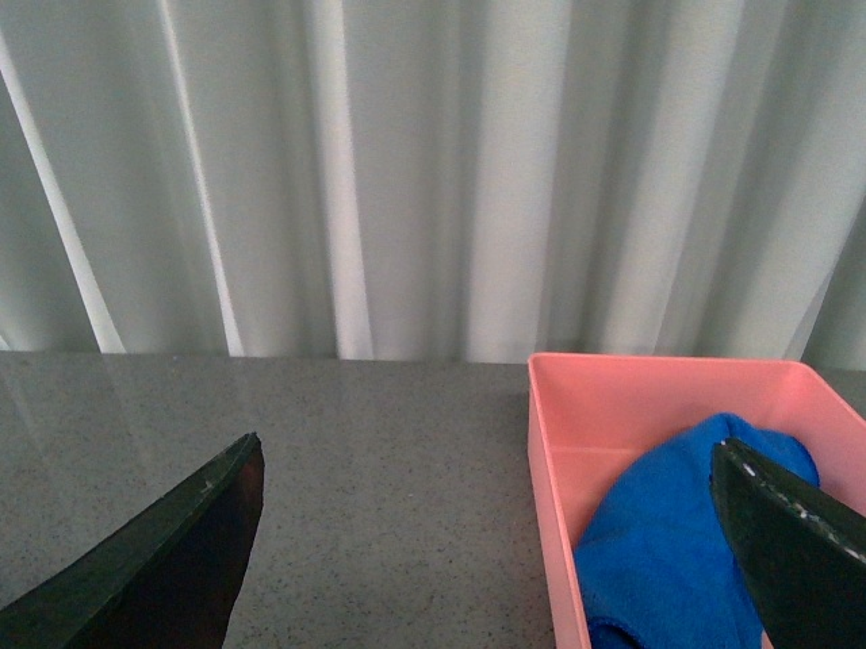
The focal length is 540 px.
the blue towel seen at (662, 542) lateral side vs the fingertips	Right.
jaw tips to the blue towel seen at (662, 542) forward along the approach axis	17.2 centimeters.
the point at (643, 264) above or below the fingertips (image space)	Above.
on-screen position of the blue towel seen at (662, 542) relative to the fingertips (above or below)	Below.
